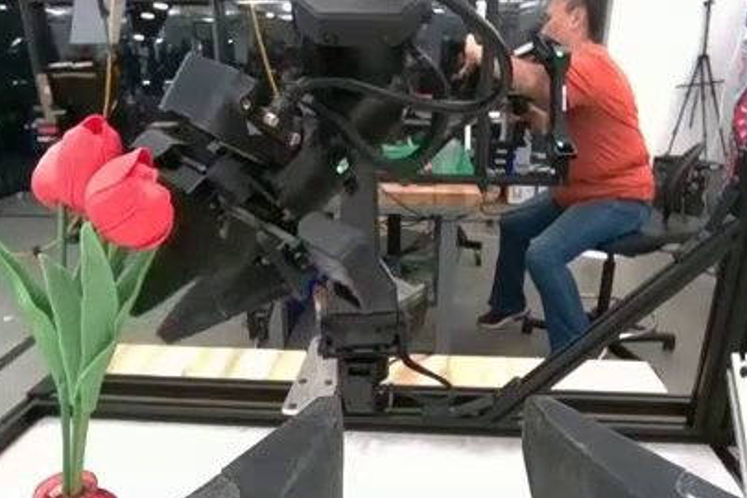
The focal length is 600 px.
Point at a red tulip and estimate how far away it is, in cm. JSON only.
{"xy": [87, 148], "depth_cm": 28.8}
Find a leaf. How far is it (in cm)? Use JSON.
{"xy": [59, 283], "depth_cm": 30.5}
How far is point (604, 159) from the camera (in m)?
2.01
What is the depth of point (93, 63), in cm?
376.6
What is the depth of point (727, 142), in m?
3.51
